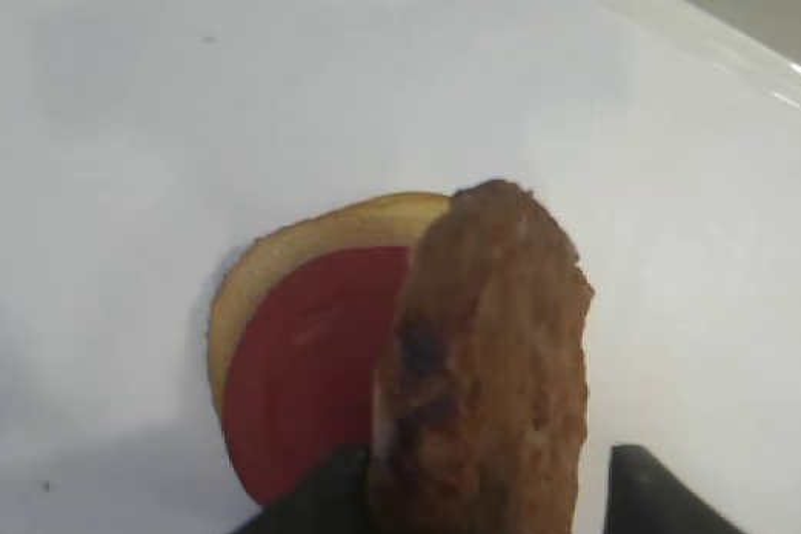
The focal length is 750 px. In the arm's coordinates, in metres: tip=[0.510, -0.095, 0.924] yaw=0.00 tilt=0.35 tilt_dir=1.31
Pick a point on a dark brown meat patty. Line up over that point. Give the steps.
Dark brown meat patty: pixel (483, 416)
Where the gripper would land: (493, 500)
Error right in the image ≈ -0.003 m
Error up in the image ≈ 0.015 m
Image right, in the arm's axes = (cos(yaw), sin(yaw)) = (cos(0.00), sin(0.00)) = (1.000, 0.000)
Image up, in the arm's axes = (-sin(yaw), cos(yaw)) = (0.000, 1.000)
Move = error right × image right + error up × image up = -0.003 × (1.000, 0.000) + 0.015 × (0.000, 1.000) = (-0.003, 0.015) m
Goal = tip + move = (0.510, -0.095) + (-0.003, 0.015) = (0.507, -0.080) m
Length of the move = √((-0.003)² + 0.015²) = 0.015 m
Lined up before the move (within 0.02 m)? 0.015 < 0.02, so yes
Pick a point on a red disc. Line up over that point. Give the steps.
Red disc: pixel (308, 385)
Where the gripper would land: (493, 500)
Error right in the image ≈ -0.039 m
Error up in the image ≈ 0.012 m
Image right, in the arm's axes = (cos(yaw), sin(yaw)) = (cos(0.00), sin(0.00)) = (1.000, 0.000)
Image up, in the arm's axes = (-sin(yaw), cos(yaw)) = (0.000, 1.000)
Move = error right × image right + error up × image up = -0.039 × (1.000, 0.000) + 0.012 × (0.000, 1.000) = (-0.039, 0.012) m
Goal = tip + move = (0.510, -0.095) + (-0.039, 0.012) = (0.471, -0.083) m
Length of the move = √((-0.039)² + 0.012²) = 0.041 m
Lined up before the move (within 0.02 m)? 0.041 ≥ 0.02, so no
